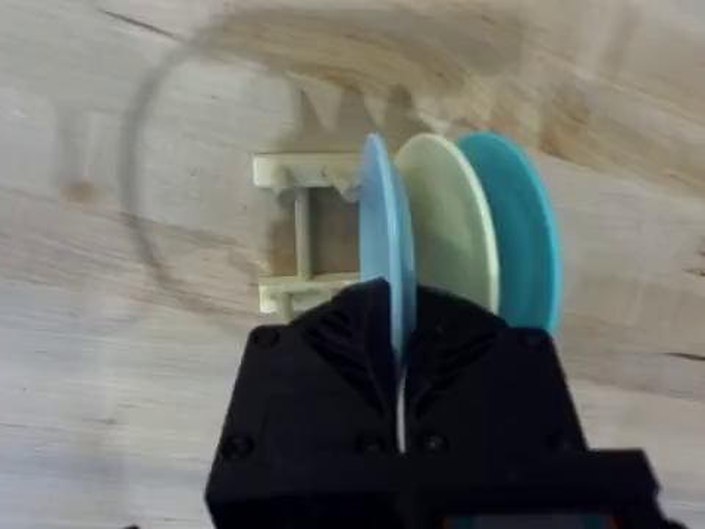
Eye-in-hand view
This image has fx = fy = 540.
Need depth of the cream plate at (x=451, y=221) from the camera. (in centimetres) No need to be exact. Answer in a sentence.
The cream plate at (x=451, y=221) sits 22 cm from the camera.
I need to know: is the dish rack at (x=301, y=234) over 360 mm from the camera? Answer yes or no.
no
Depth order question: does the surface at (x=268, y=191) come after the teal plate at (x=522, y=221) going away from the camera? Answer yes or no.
yes
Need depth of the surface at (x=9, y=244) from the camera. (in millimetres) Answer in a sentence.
The camera is separated from the surface at (x=9, y=244) by 276 mm.
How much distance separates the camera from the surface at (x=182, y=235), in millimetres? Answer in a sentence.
The distance between the lens and the surface at (x=182, y=235) is 288 mm.
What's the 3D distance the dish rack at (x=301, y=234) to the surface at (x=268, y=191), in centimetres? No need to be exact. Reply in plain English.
Straight-line distance, the dish rack at (x=301, y=234) to the surface at (x=268, y=191): 3 cm.
